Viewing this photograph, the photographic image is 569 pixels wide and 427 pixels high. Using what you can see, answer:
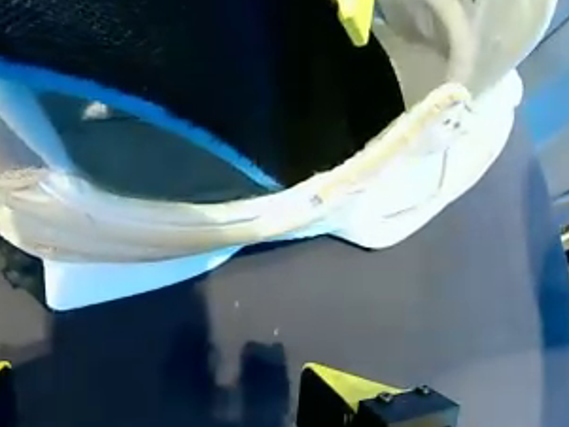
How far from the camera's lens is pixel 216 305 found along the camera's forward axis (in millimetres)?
168

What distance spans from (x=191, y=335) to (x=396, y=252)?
0.379 ft

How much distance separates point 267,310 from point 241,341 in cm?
1.8

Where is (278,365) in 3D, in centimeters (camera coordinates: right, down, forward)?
(0.0, 6.7, 17.1)

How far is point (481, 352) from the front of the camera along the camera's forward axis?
22.0 cm

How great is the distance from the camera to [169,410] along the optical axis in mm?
148

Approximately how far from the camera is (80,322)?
144 millimetres

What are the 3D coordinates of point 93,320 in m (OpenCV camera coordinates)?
(-0.076, 0.045, 0.146)

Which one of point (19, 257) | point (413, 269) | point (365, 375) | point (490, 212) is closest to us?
point (19, 257)

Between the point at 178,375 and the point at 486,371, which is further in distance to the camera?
the point at 486,371

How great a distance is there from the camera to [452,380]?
20.7 cm

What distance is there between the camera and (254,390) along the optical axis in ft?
0.538

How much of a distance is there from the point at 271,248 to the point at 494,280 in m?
0.161

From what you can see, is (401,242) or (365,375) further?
(401,242)

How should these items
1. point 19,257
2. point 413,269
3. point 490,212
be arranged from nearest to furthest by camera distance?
point 19,257
point 413,269
point 490,212

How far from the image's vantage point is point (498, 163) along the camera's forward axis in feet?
0.893

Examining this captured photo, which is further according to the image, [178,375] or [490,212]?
[490,212]

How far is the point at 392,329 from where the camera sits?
0.198m

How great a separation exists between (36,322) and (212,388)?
80 mm

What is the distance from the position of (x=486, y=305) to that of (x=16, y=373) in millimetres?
262

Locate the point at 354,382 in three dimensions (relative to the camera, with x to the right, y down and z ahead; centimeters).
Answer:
(1.9, 4.1, 9.3)

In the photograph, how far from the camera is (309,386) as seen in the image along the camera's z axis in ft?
0.332

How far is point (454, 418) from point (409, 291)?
5.51 inches
